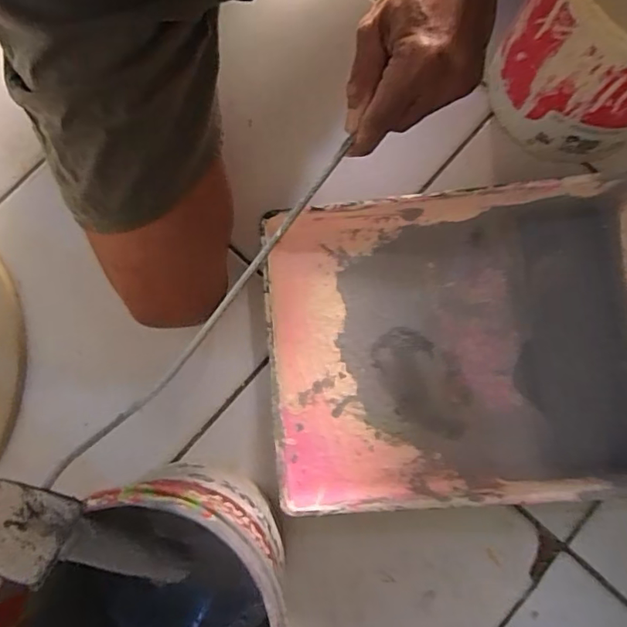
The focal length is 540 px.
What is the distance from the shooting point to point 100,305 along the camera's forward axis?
0.562 meters

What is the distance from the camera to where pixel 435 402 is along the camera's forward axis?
0.520m

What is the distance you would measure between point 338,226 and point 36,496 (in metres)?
0.352

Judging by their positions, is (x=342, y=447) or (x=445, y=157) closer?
(x=342, y=447)

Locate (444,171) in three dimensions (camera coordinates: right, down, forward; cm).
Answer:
(14.3, -15.7, 58.1)

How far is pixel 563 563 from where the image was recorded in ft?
1.716

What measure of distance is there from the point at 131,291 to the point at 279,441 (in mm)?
186

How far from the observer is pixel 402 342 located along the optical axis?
0.530 meters

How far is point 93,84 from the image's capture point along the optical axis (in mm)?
377

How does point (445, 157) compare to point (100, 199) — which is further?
point (445, 157)

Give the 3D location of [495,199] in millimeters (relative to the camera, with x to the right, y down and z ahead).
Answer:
(176, -111, 518)

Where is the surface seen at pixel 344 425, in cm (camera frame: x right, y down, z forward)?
(2.9, 10.5, 51.5)

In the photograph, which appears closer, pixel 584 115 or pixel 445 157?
pixel 584 115

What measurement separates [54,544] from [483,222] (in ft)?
1.498

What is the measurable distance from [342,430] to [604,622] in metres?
0.311

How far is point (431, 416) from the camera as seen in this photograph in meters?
0.517

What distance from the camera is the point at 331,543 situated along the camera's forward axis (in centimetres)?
53.9

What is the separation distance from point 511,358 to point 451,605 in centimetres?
24.0

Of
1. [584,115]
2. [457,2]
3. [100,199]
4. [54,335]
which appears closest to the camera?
[457,2]

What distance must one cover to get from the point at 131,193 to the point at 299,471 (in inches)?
11.42

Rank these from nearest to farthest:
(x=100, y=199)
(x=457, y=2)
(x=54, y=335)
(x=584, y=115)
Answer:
(x=457, y=2)
(x=100, y=199)
(x=584, y=115)
(x=54, y=335)

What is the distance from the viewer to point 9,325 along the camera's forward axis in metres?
0.535

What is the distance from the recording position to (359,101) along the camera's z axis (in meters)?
0.311
